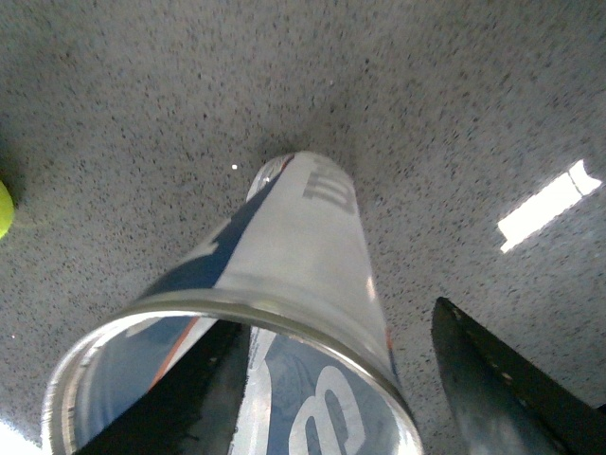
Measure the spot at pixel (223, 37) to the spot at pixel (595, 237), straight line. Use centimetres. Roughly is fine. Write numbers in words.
twenty-eight centimetres
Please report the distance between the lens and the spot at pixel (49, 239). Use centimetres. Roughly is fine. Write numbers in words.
thirty centimetres
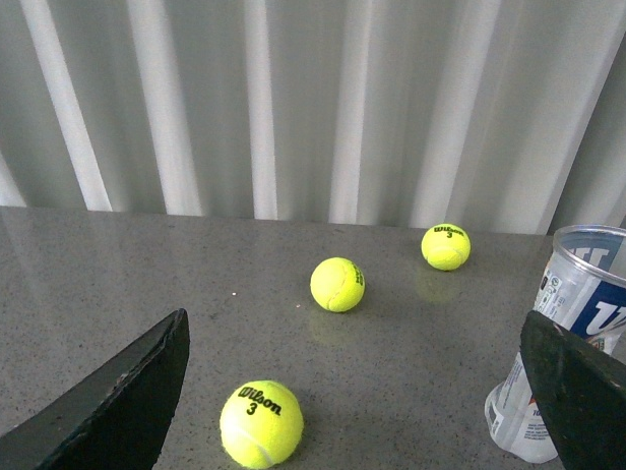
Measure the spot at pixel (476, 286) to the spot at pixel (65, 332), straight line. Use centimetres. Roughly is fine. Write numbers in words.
fifty-three centimetres
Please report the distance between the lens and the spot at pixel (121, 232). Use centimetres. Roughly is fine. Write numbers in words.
sixty-six centimetres
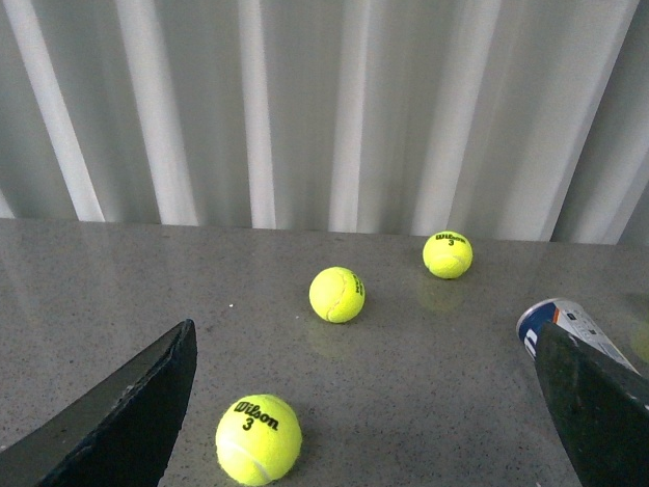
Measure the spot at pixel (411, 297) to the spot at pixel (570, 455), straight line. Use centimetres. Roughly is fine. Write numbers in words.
forty-nine centimetres
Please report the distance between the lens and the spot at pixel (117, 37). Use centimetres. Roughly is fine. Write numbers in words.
fifty-seven centimetres
